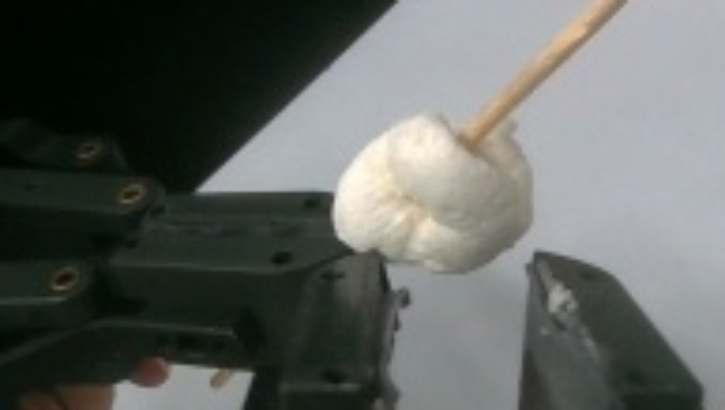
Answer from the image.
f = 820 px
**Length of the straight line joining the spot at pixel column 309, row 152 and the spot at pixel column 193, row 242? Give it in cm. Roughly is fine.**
28 cm

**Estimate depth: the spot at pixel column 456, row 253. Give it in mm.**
104 mm

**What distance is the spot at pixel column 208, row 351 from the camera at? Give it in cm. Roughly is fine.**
13 cm

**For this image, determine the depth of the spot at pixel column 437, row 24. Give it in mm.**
423 mm

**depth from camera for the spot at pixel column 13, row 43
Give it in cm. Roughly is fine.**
88 cm

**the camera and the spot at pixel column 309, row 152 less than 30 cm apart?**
No

